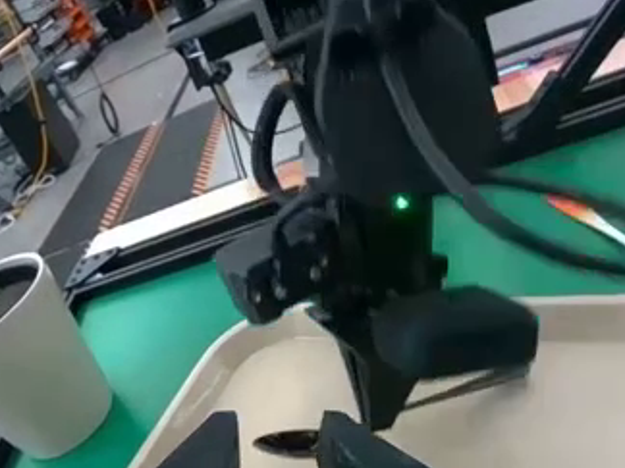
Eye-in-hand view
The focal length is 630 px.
Operator: Where does the tray located at (622, 449) sit relative to the end effector, in its frame, along all three axes in mm? Format: JSON Positive means right and up and forward.
Robot: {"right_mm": 201, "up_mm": -117, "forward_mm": 191}
